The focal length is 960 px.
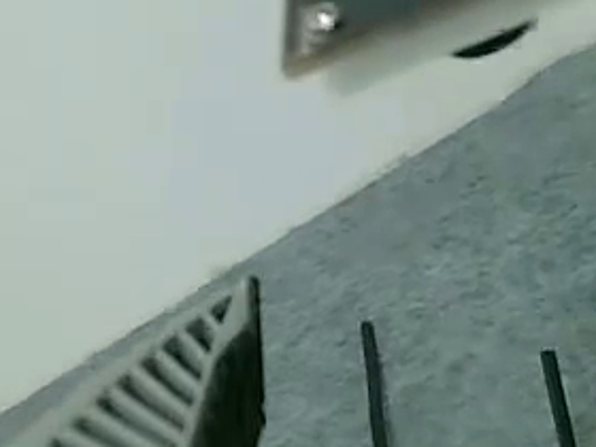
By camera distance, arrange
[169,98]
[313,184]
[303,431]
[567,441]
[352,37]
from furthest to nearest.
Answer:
[313,184] → [169,98] → [303,431] → [567,441] → [352,37]

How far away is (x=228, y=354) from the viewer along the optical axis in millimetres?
110

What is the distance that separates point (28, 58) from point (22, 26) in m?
0.016

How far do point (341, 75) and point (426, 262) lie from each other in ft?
1.204

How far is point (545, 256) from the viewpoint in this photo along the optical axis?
0.427 metres

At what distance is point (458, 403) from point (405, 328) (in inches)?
2.33

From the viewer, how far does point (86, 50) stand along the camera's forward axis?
0.476 meters

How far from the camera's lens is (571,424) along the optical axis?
0.344m

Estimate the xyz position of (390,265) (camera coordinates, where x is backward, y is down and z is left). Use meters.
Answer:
(-0.476, 0.021, -0.046)

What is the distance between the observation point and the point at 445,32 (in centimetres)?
10.1

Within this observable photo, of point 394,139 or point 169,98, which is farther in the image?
point 394,139

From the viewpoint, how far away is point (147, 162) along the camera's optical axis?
507 mm

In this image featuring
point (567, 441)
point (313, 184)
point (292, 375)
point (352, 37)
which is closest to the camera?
point (352, 37)

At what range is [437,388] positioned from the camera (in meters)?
0.389

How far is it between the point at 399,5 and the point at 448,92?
46.3 centimetres

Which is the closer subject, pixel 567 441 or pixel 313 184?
pixel 567 441

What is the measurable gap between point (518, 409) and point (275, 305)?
6.44 inches

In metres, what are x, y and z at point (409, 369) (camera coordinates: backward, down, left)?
(-0.407, 0.061, -0.047)

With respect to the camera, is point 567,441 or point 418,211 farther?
point 418,211

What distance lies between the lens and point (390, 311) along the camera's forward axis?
445 millimetres

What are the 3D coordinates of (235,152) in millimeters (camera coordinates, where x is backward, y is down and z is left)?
(-522, -39, 34)

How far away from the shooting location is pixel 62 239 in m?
0.505

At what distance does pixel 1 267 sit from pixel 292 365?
6.37 inches
